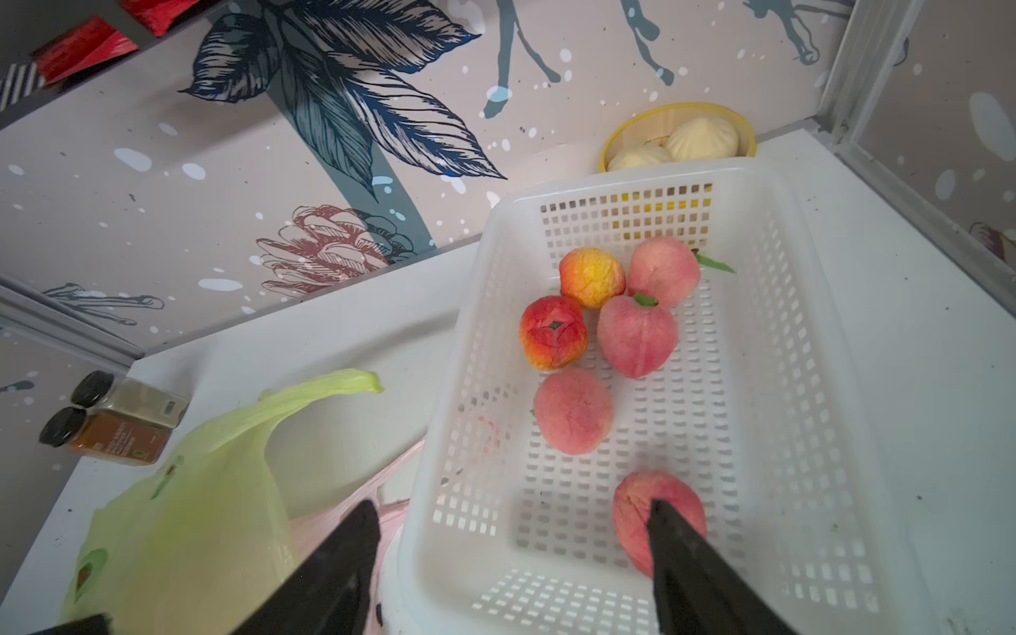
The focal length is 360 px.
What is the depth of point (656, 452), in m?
0.305
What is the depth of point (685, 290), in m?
0.328
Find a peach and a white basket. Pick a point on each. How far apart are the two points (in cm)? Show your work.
Peach: pixel (573, 406), depth ≈ 28.4 cm
White basket: pixel (746, 417), depth ≈ 29.3 cm
Gap in the image plane ≈ 14.4 cm
Depth gap = 29.3 - 28.4 = 0.9 cm
Straight-line distance = sqrt(gap in the image plane^2 + depth gap^2) = sqrt(14.4^2 + 0.9^2) = 14.4 cm
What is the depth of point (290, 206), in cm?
51.4
